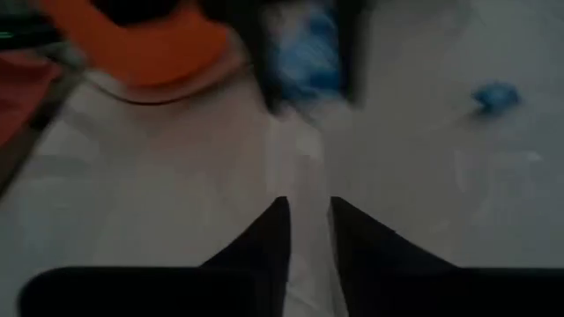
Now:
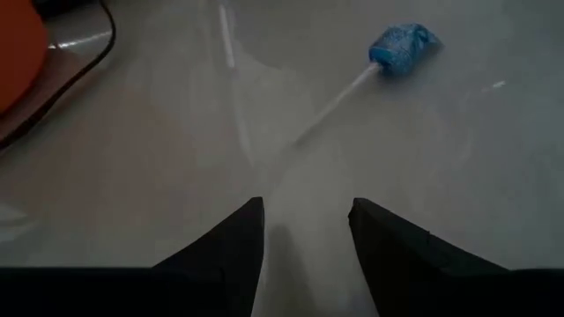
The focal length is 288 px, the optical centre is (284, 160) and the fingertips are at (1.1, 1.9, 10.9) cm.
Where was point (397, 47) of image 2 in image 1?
[497, 97]
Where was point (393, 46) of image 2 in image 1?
[495, 96]
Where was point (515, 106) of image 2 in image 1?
out of view
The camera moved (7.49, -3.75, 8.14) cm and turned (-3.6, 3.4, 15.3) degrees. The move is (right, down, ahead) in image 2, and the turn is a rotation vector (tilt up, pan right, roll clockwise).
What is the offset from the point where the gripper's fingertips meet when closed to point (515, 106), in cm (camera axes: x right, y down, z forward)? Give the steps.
In image 1: out of view, so can't triangulate
Estimated depth ≈ 10.4 cm
Right of the camera ≈ 8.5 cm
Down from the camera ≈ -2.0 cm
Offset = (right, down, depth) - fingertips = (8.5, -2.0, 10.4) - (1.1, 1.9, 10.9) = (7.4, -3.9, -0.5) cm
If I closed now, would that point be between the fingertips? no
